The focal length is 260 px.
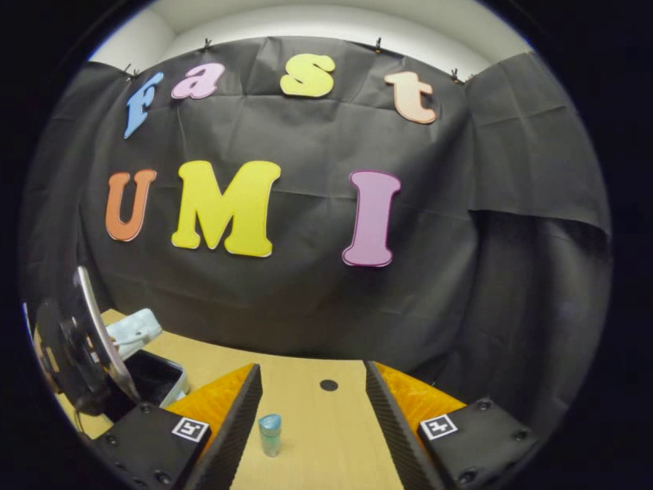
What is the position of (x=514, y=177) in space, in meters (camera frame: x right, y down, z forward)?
(0.659, -0.277, 0.625)

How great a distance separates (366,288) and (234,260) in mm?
425

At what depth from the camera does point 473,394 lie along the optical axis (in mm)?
634

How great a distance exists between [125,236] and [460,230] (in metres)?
1.311

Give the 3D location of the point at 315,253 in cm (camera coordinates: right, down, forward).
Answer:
(-3.2, 2.7, 70.4)

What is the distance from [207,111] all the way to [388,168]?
683mm

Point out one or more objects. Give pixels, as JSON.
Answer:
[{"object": "open suitcase", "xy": [136, 329]}]

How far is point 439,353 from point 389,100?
1129 mm

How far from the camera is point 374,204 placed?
2.349ft

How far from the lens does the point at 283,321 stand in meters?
0.738

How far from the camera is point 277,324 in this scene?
2.425 ft

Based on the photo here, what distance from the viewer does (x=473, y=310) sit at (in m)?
0.785

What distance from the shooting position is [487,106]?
2.267 feet

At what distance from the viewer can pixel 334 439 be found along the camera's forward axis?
0.380m

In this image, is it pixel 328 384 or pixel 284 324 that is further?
pixel 284 324

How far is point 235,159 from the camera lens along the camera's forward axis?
27.28 inches
